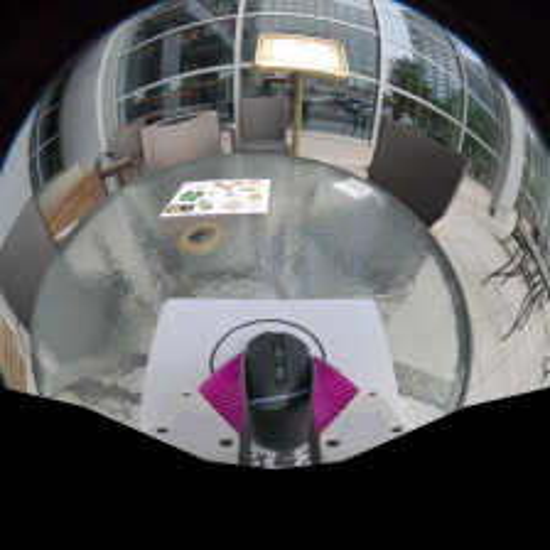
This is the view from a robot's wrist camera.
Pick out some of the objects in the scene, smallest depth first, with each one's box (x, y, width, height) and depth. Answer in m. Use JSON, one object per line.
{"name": "sticker sheet", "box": [162, 179, 108, 40], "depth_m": 0.425}
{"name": "dark wicker chair", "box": [368, 120, 101, 106], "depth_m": 0.762}
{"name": "dark wicker chair", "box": [140, 110, 81, 64], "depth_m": 1.026}
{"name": "dark wicker chair", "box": [96, 118, 49, 78], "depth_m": 1.727}
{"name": "dark wicker chair", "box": [231, 96, 59, 59], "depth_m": 1.874}

